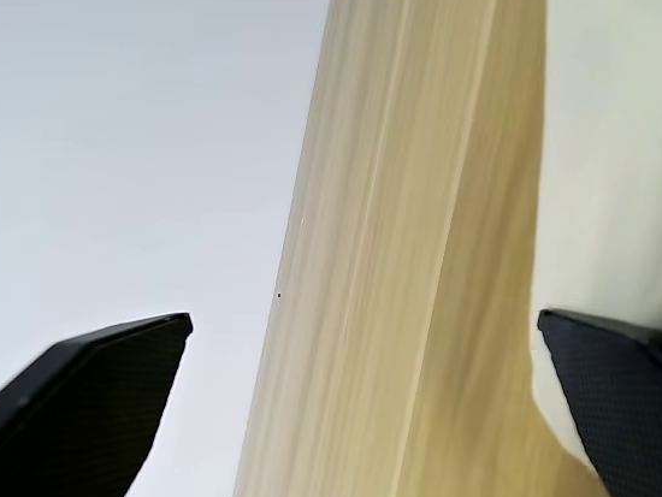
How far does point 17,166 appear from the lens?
505 millimetres

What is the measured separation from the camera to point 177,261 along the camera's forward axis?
0.537 m

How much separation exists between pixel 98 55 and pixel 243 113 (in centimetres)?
18.4

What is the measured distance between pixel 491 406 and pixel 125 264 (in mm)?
538

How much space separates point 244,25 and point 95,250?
14.67 inches

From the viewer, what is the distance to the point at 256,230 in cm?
55.3

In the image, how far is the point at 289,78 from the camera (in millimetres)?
549

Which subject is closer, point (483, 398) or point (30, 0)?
point (483, 398)

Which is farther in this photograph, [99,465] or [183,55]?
[183,55]

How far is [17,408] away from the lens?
0.168 ft

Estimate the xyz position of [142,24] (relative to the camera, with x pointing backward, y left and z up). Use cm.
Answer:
(-50.9, 24.2, 28.8)

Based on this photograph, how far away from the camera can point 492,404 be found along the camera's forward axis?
0.116 m

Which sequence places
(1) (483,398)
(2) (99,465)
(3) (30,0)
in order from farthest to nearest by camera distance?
1. (3) (30,0)
2. (1) (483,398)
3. (2) (99,465)

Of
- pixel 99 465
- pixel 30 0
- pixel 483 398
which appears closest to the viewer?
pixel 99 465

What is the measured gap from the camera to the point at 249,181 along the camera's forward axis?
0.546 meters

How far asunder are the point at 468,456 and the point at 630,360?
0.268ft

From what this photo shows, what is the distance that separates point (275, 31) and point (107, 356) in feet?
1.897

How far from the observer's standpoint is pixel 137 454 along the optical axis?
7.2cm

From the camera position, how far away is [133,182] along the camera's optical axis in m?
0.516

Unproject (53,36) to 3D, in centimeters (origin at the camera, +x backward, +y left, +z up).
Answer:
(-49.4, 34.6, 26.4)

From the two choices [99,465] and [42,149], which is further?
[42,149]

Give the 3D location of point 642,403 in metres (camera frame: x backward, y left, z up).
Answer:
(-0.056, -0.052, -0.026)

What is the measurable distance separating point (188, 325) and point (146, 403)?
0.076 feet
